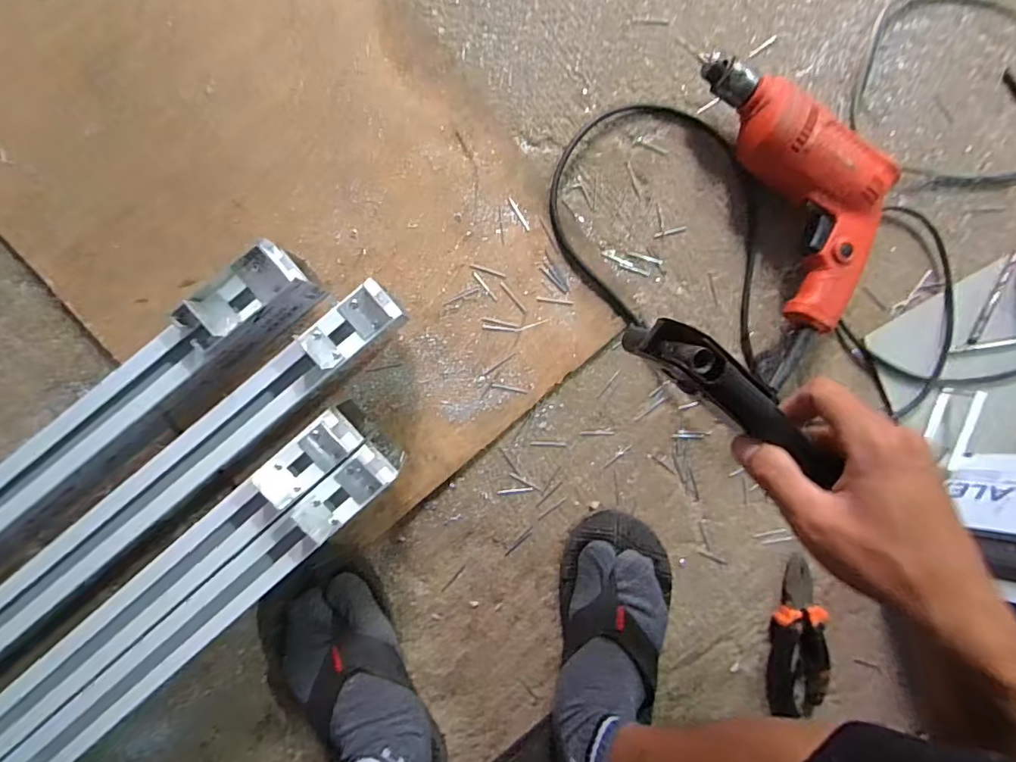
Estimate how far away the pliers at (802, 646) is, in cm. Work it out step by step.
Edges: (798, 554), (798, 718)
Real span across the view ≈ 17.3 cm
Span in pixels = 718 - 554 = 164 px
Focal length ≈ 510 px
Distance = focal length × real span / span in pixels = 510 × 17.3 / 164 = 53.8 cm
